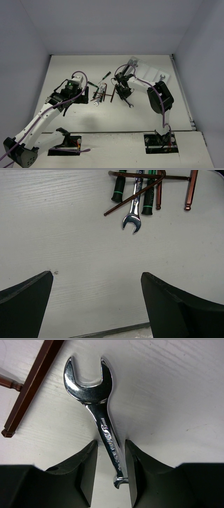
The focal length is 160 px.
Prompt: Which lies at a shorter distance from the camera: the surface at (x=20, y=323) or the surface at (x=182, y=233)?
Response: the surface at (x=20, y=323)

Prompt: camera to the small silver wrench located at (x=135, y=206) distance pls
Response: 0.292 m

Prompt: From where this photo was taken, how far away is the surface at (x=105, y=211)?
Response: 0.289 m

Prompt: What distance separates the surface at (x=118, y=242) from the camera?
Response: 0.302 m

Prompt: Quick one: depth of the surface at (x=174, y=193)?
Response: 0.302 m

